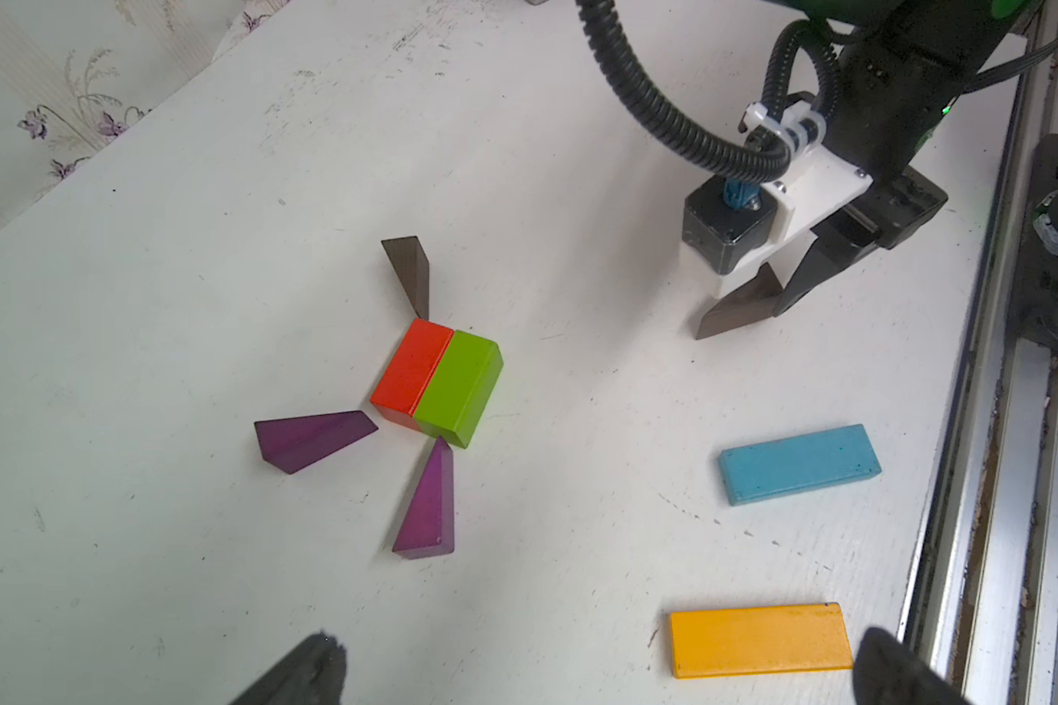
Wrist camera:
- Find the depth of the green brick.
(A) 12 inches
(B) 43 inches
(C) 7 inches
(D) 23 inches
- A
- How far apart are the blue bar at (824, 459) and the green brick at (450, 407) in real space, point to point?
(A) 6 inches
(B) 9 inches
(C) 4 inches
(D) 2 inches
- B
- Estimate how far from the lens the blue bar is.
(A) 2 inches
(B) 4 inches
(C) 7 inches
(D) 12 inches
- D
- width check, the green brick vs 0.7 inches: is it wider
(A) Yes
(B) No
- A
